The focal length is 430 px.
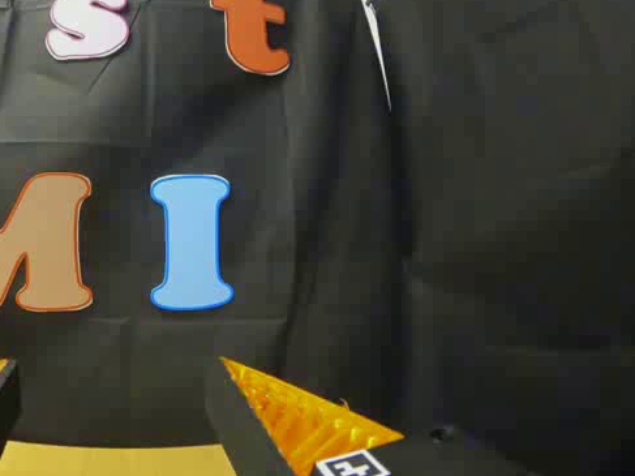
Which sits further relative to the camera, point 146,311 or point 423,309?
point 423,309

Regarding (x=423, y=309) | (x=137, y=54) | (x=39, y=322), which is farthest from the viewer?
(x=423, y=309)

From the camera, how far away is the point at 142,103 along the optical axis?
2.507 ft

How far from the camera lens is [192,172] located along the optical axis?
802 mm

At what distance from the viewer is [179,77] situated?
80.8cm

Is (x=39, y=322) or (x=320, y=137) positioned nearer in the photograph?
(x=39, y=322)

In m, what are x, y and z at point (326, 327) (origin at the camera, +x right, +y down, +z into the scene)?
(0.031, 0.211, 0.910)

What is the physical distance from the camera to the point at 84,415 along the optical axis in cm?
67.7

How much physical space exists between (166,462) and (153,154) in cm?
68.9

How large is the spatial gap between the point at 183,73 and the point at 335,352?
0.746m

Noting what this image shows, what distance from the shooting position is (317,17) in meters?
0.981

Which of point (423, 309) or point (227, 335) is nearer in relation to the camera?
point (227, 335)

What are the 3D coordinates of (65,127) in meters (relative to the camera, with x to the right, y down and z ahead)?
(-0.467, -0.247, 0.691)

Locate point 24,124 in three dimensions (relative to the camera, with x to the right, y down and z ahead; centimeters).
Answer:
(-54.6, -25.6, 65.4)

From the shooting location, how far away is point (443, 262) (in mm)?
937

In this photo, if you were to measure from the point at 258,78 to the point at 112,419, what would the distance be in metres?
0.870

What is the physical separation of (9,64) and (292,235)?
732 millimetres

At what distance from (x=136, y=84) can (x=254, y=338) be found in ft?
2.070

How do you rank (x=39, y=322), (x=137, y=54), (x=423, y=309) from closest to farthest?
(x=39, y=322), (x=137, y=54), (x=423, y=309)

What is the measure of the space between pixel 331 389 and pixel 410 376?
0.638 feet

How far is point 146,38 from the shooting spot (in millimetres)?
791

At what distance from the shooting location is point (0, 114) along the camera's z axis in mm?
636

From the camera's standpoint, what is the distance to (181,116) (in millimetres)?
801
